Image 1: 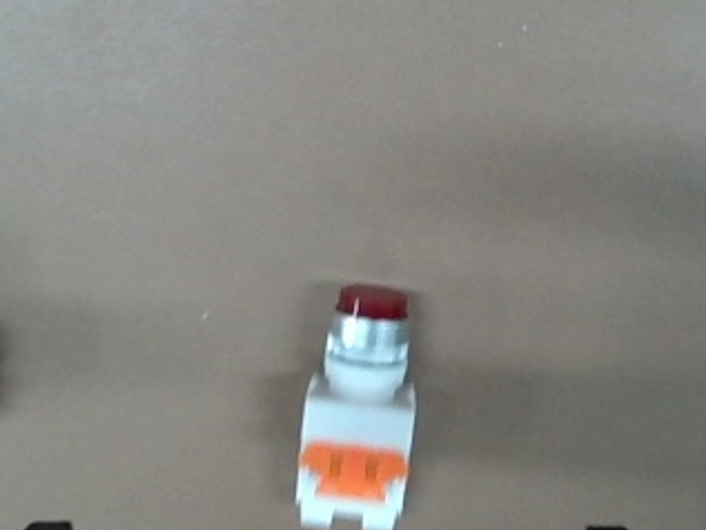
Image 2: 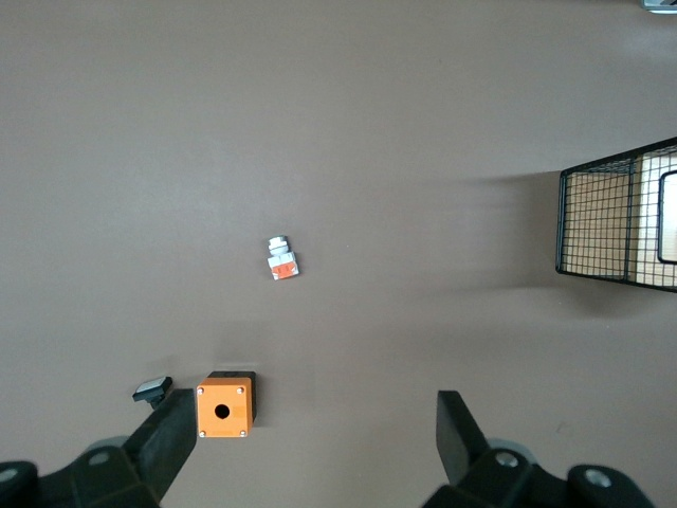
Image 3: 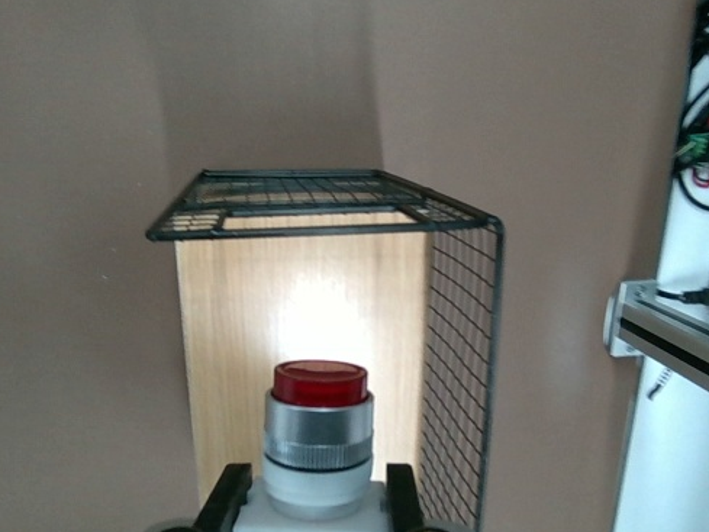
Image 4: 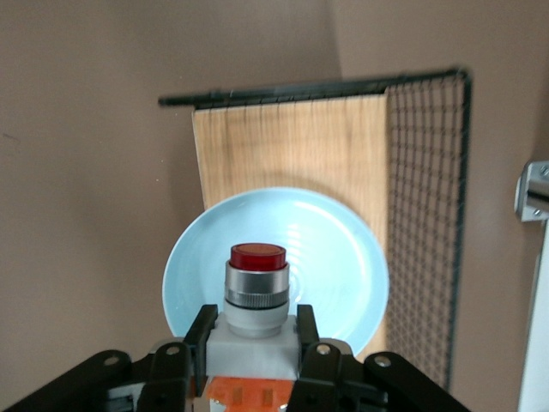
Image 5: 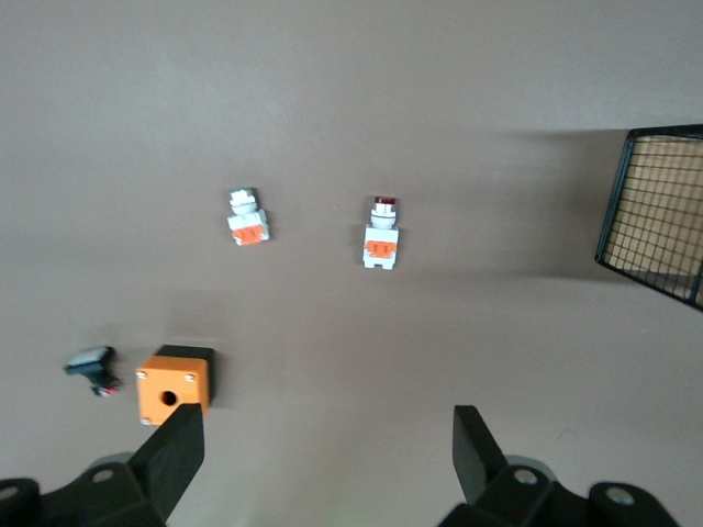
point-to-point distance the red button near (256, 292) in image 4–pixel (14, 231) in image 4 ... 44.2 centimetres
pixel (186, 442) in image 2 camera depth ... 14.3 centimetres
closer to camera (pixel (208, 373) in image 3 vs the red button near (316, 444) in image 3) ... The red button near (316, 444) in image 3
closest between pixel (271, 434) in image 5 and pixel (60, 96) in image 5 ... Pixel (60, 96) in image 5
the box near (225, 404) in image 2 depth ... 58.7 centimetres
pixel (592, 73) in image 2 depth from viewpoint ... 61.5 centimetres
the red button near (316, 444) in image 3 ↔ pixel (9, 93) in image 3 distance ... 43.1 centimetres
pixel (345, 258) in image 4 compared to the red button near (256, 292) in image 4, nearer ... The red button near (256, 292) in image 4
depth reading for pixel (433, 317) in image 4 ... 49.6 centimetres
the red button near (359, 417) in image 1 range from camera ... 28.7 centimetres
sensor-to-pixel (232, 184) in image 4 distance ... 26.4 centimetres
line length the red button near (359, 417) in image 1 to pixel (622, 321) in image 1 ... 10.1 centimetres
